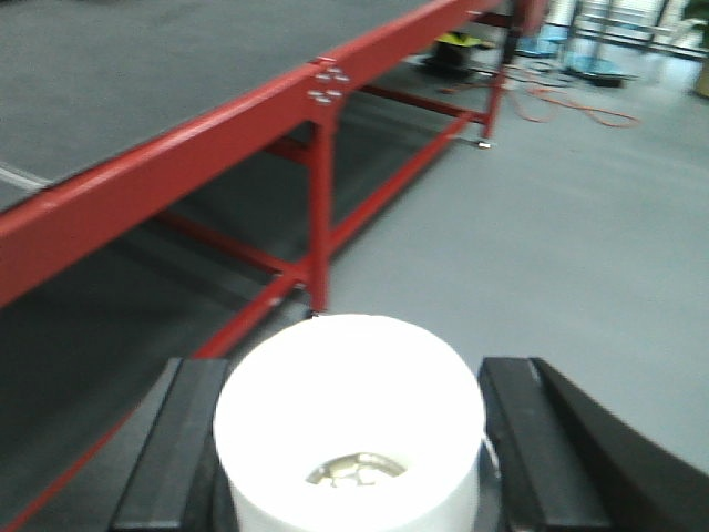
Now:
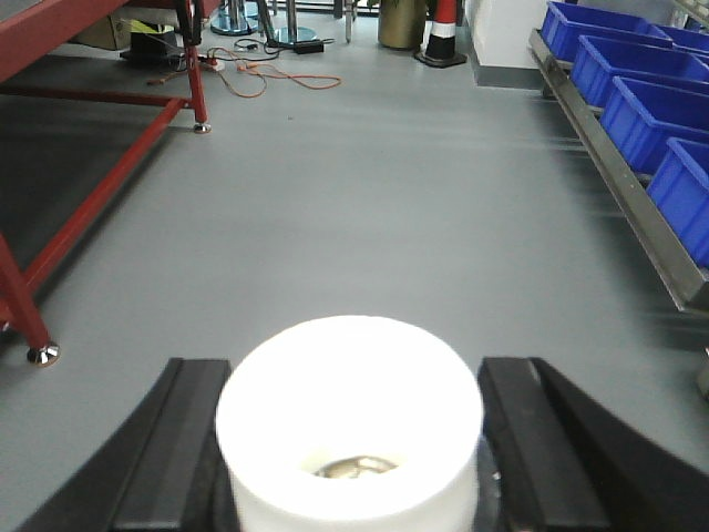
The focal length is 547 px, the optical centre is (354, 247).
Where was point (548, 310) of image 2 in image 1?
[598, 301]
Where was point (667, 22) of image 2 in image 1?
out of view
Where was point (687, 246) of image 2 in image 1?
out of view
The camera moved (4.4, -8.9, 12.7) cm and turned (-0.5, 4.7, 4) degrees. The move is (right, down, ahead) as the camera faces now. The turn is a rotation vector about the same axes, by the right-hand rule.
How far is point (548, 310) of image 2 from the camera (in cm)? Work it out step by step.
Same point in image 1: (598, 301)
Lens distortion: small
Corrected for the turn = (598, 301) rotated by (0.5, -4.7, -4) degrees = (549, 279)
Disparity in y = 279 − 310 = -31 px
Pixels from centre = 279 − 247 = 32 px
Depth = (focal length × move down − pixels from centre × move ahead) / disparity = (547 × (-8.9) − 32 × 12.7) / (-31) = (-4868.3 − 406.4) / (-31) = -5274.7 / (-31) = 170.2 cm
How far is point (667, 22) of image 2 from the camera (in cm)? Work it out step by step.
Same point in image 1: out of view, so can't triangulate
Estimated depth ≈ 275.0 cm
